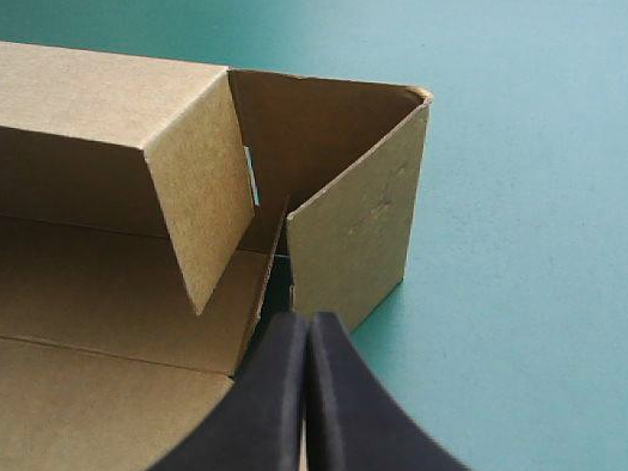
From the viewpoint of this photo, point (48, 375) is 38.0 centimetres away.
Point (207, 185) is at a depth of 32.1 centimetres.
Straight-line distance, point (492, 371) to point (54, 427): 27.3 centimetres.
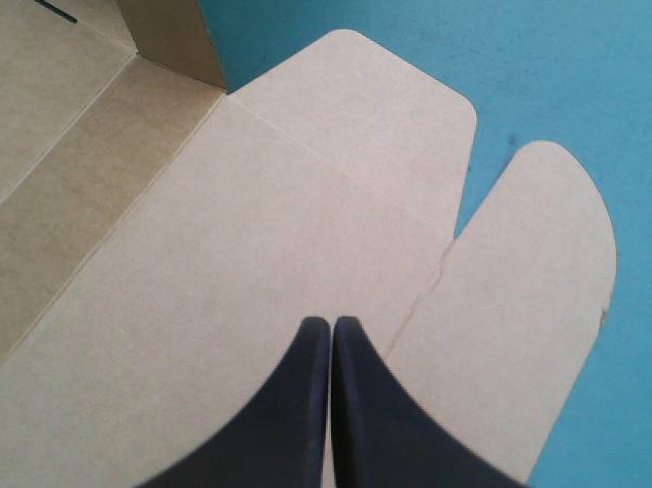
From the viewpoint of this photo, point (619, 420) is 29.9 centimetres away.
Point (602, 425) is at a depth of 29.8 centimetres.
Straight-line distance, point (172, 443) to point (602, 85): 36.8 centimetres.
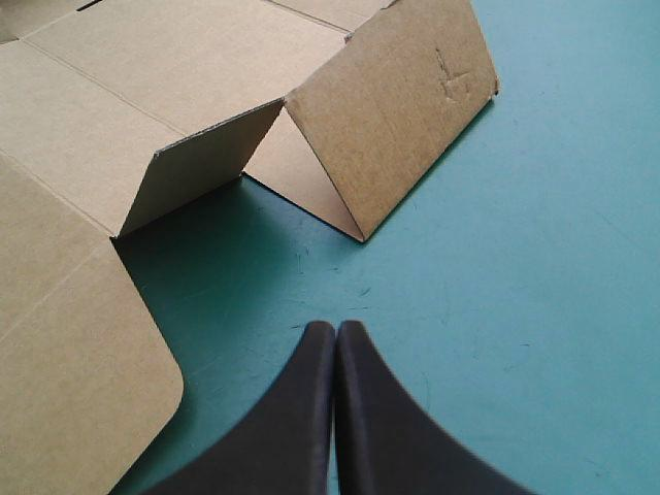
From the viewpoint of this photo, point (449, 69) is 35.0 centimetres away.
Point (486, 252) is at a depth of 30.4 centimetres.
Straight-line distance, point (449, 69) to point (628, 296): 18.0 centimetres.
